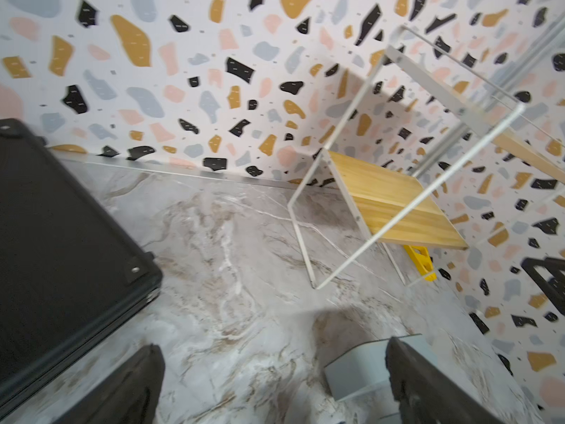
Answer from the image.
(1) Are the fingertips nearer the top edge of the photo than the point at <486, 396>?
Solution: Yes.
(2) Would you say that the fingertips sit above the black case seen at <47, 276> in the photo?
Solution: No.
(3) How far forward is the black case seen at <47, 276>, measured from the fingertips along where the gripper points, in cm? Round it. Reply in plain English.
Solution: The black case seen at <47, 276>: 13 cm.
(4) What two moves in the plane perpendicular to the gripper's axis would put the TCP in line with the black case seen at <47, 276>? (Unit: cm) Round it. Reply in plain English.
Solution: Shift 23 cm left and 6 cm down.
